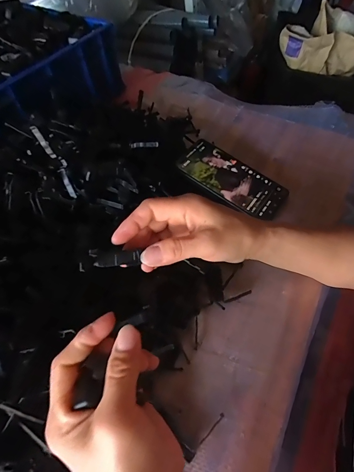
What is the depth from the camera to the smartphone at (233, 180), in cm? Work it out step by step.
Edges: (184, 155), (278, 212)
Actual span across the view ≈ 16.2 cm
Apparent span = sqrt((278 - 184)^2 + (212 - 155)^2) = 110 px
Focal length ≈ 290 px
Depth = focal length * actual span / apparent span = 290 * 16.2 / 110 = 42.7 cm
